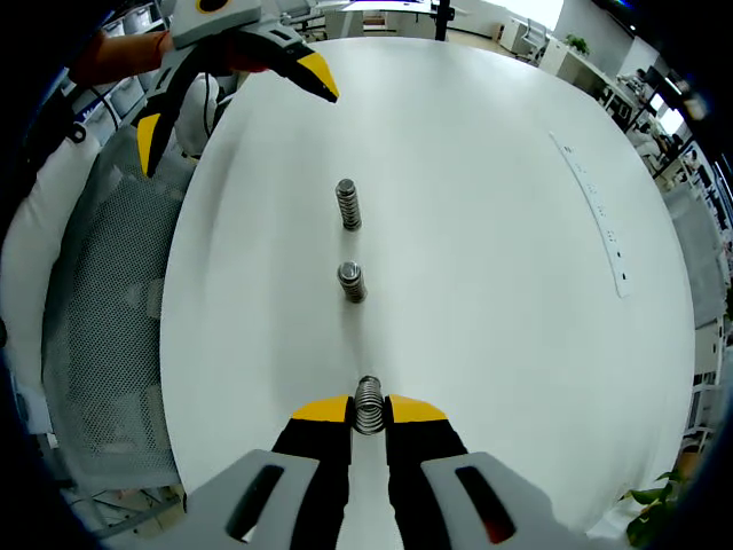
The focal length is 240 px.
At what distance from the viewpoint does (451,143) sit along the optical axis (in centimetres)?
24.7

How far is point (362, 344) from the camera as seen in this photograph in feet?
0.612

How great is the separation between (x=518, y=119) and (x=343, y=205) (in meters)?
0.352

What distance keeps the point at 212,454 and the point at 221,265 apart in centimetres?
19.3

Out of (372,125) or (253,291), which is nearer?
(253,291)

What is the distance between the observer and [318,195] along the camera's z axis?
22.6 cm

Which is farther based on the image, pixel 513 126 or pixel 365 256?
pixel 513 126

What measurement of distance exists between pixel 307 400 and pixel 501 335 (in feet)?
0.562

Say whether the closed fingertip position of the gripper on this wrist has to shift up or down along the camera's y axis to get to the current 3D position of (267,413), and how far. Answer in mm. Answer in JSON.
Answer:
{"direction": "down", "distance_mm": 46}

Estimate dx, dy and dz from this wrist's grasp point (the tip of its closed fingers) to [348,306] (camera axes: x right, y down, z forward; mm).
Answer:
(-22, -44, 70)

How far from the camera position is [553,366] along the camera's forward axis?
17.5cm

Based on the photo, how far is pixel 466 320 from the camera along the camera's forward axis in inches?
7.49

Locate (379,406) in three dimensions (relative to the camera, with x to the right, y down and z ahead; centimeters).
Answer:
(0.4, 6.0, 10.9)

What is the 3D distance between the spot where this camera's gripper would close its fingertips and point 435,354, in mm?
75

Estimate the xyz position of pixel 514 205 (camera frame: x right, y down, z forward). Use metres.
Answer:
(0.158, -0.087, 0.222)

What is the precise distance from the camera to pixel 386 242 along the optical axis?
0.690ft

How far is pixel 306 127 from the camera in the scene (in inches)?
10.20

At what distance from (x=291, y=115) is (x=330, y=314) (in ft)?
0.948

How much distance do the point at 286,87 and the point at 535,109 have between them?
466mm

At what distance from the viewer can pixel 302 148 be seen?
0.247 m

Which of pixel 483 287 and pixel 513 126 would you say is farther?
pixel 513 126

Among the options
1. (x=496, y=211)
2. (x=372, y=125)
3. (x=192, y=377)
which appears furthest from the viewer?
(x=372, y=125)

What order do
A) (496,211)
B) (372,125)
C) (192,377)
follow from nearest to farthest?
(192,377) < (496,211) < (372,125)

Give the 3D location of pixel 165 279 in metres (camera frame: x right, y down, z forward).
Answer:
(-0.236, -0.006, 0.205)

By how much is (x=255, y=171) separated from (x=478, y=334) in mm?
290

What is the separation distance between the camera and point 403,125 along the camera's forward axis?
257 millimetres

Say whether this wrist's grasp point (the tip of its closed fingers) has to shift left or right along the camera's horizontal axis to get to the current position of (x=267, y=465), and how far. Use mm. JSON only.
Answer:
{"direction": "left", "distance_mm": 33}
